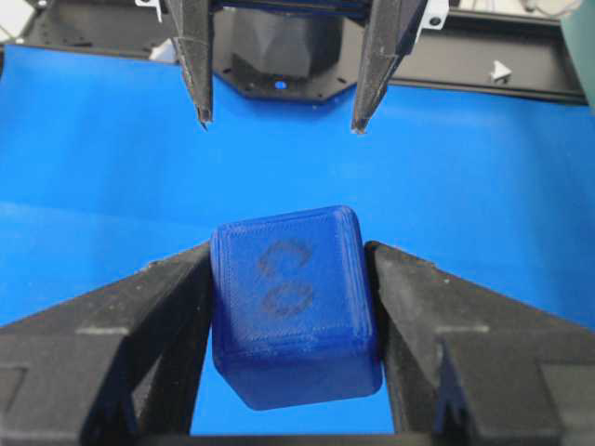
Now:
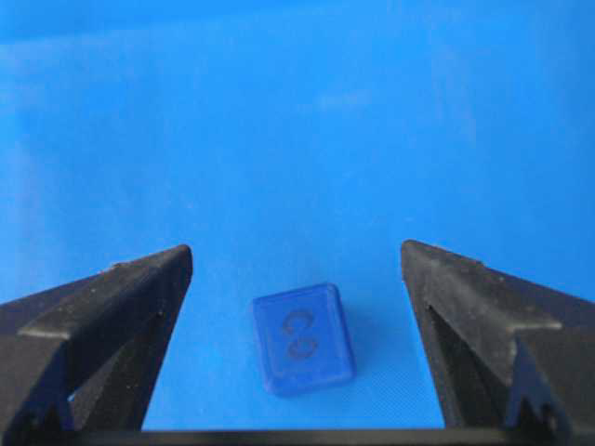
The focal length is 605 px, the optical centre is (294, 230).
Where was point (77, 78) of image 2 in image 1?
[125, 241]
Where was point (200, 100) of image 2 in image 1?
hidden
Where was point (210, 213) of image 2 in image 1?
hidden
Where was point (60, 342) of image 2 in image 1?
on the gripper
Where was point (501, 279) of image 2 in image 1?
on the gripper
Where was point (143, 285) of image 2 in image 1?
on the gripper
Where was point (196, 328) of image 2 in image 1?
hidden
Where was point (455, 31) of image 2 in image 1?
hidden
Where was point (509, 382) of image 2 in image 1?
on the gripper
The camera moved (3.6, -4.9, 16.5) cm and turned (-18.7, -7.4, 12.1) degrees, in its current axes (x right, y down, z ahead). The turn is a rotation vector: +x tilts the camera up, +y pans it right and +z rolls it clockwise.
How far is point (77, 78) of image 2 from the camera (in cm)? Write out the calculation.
In image 1: (125, 241)
Lens distortion: small
Without the rotation = (125, 241) rotated by (18.7, 7.4, -12.1) degrees = (187, 70)
Shift in x = 187 − 77 = 110 px
Pixels from centre = 187 − 294 = -107 px
Depth = (focal length × move right − pixels from centre × move ahead) / shift = (605 × 3.6 − (-107) × 16.5) / 110 = (2178 − (-1765.5)) / 110 = 3943.5 / 110 = 35.9 cm
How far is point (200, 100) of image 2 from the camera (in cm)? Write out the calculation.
In image 1: hidden, so can't triangulate
Estimated depth ≈ 34.7 cm
